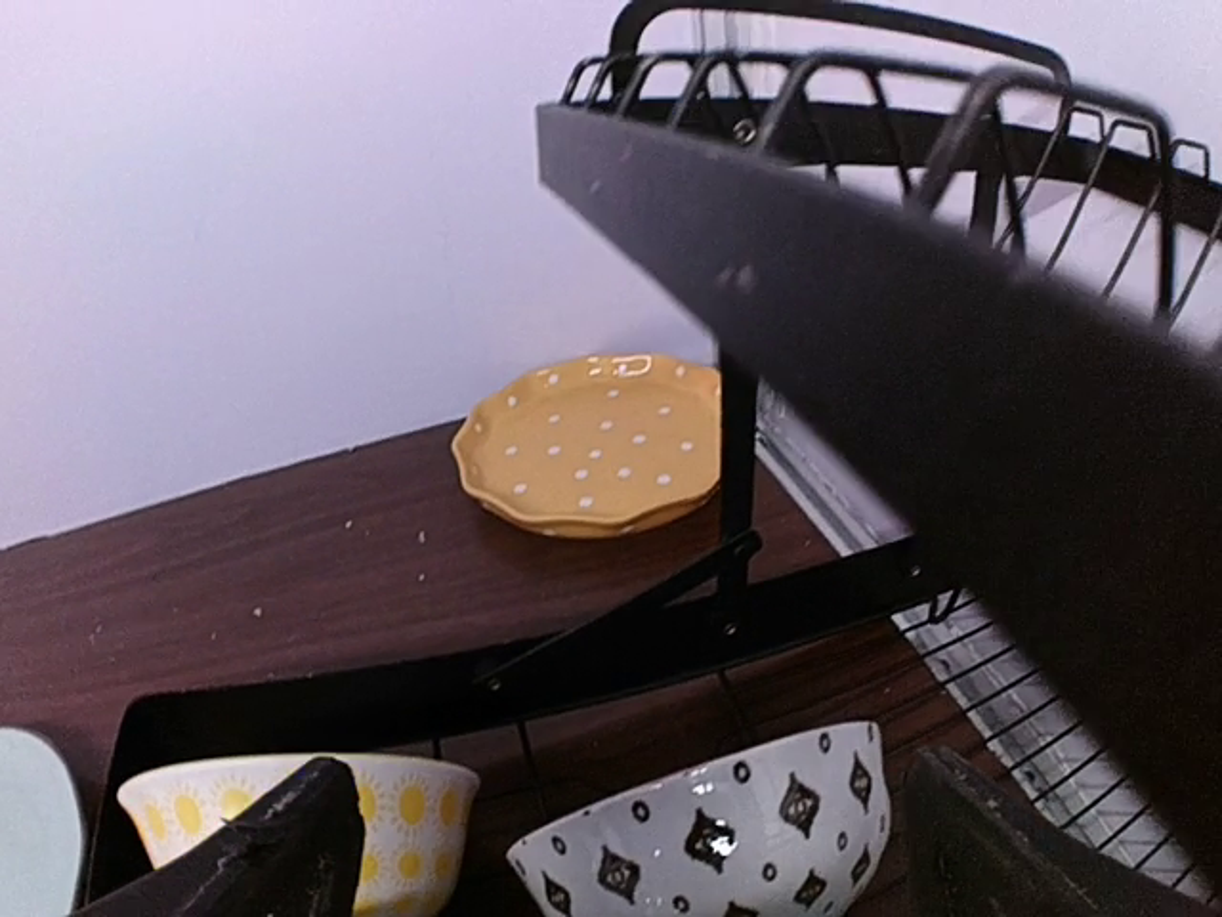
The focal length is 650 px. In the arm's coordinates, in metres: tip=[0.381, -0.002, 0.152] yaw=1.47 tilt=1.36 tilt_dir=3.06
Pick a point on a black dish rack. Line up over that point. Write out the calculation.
Black dish rack: at (680, 180)
Spot straight below the gripper: (654, 891)
Offset right in the picture ≈ 0.015 m
Offset up in the picture ≈ 0.022 m
Picture right, in the arm's axes = (cos(yaw), sin(yaw)) = (cos(1.47), sin(1.47)) = (0.101, 0.995)
Picture up, in the arm's axes = (-sin(yaw), cos(yaw)) = (-0.995, 0.101)
Move = offset right × picture right + offset up × picture up = 0.015 × (0.101, 0.995) + 0.022 × (-0.995, 0.101) = (-0.020, 0.017) m
New position = tip + move = (0.381, -0.002) + (-0.020, 0.017) = (0.361, 0.015) m
Length of the move = √((-0.020)² + 0.017²) = 0.026 m
Lined up to begin with (within 0.02 m)? 0.026 ≥ 0.02, so no
